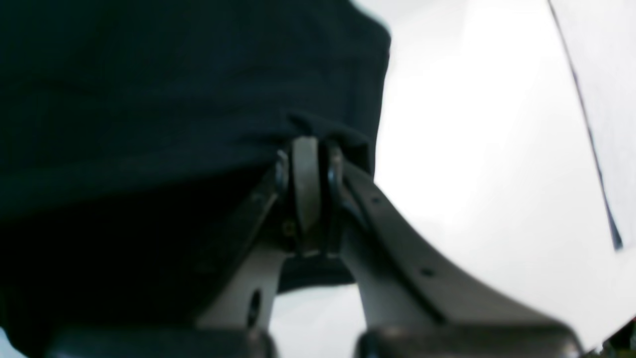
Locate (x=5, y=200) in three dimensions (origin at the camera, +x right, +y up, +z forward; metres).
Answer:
(-0.155, -0.010, 0.132)

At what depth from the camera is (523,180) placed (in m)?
0.254

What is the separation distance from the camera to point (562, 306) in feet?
0.781

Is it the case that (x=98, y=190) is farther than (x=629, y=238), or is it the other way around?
(x=629, y=238)

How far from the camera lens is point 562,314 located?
0.775ft

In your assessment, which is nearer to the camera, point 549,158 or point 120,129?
point 120,129

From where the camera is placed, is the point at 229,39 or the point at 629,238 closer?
the point at 229,39

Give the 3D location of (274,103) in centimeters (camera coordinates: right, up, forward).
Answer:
(-2.9, 5.1, 18.2)

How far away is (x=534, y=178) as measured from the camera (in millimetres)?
258

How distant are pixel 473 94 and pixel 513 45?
0.288ft

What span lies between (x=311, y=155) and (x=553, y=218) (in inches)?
10.84

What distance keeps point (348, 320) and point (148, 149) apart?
16.9cm

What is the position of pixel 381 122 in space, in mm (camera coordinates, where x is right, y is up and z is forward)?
(52, 47, 225)

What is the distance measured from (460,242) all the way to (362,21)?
0.651ft

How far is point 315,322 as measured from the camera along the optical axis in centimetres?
18.2

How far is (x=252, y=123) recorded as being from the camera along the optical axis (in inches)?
6.89

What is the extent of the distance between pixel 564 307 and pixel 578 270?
0.040 metres

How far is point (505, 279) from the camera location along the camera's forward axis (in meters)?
0.228

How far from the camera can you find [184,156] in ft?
0.525

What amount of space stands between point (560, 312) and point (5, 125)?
414 mm

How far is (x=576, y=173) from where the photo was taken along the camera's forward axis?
0.275 meters
